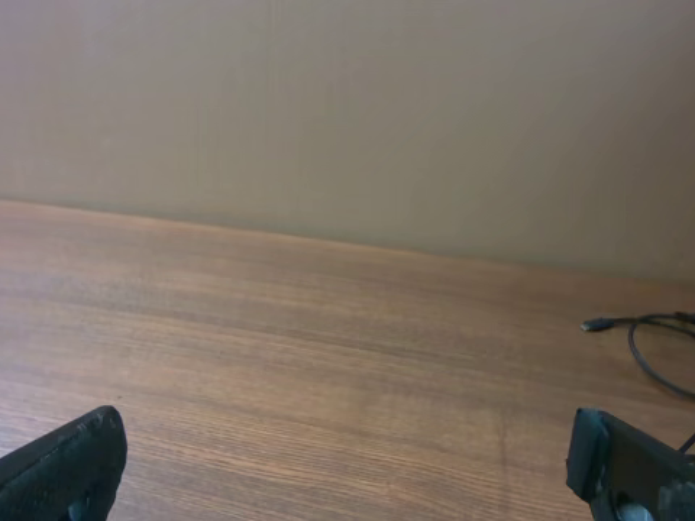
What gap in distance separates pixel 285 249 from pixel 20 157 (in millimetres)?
429

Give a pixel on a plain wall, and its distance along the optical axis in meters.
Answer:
(359,117), 0.594 meters

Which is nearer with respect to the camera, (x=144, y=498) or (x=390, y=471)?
(x=144, y=498)

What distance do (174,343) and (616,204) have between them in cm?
54.1

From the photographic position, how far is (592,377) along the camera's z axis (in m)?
0.415

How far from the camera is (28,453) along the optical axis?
7.1cm

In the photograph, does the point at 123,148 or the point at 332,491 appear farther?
the point at 123,148

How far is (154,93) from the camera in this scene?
2.039ft

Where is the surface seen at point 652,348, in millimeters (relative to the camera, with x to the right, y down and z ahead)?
(305, 88, 462)

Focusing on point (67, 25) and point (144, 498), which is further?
point (67, 25)

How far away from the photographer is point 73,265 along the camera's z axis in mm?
540

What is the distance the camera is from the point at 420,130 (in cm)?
58.8

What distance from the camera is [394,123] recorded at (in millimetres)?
590

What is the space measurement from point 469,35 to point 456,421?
1.400 feet

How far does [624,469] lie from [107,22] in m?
0.707

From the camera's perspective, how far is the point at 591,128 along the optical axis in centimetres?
55.5

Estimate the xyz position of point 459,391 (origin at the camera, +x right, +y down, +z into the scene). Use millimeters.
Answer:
(93, 109, 388)

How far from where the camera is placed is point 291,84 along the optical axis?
1.937ft
